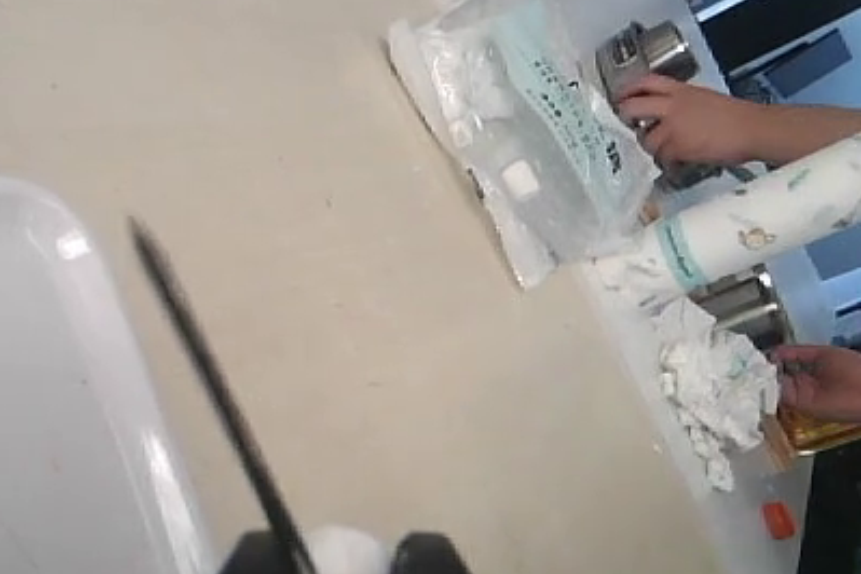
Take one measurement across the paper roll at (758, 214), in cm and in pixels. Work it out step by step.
Actual span: about 6.3 cm
Edge pixels: (745, 184), (776, 255)
Span in pixels = sqrt((776 - 745)^2 + (255 - 184)^2) = 77 px
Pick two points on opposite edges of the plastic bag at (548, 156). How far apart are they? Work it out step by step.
Actual span: about 21.5 cm
Edge pixels: (464, 4), (602, 251)
Span in pixels = sqrt((602 - 464)^2 + (251 - 4)^2) = 283 px
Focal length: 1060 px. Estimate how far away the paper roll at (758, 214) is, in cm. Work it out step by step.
Depth = focal length * actual span / span in pixels = 1060 * 6.3 / 77 = 86.7 cm
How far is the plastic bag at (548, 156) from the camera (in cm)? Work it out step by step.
Depth = focal length * actual span / span in pixels = 1060 * 21.5 / 283 = 80.5 cm
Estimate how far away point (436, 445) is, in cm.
54.5
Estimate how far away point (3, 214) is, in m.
0.353
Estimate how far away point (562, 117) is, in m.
0.801
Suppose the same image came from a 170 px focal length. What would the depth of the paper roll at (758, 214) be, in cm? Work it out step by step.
Depth = focal length * actual span / span in pixels = 170 * 6.3 / 77 = 13.9 cm
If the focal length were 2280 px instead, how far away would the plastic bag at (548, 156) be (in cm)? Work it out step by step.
Depth = focal length * actual span / span in pixels = 2280 * 21.5 / 283 = 173.2 cm
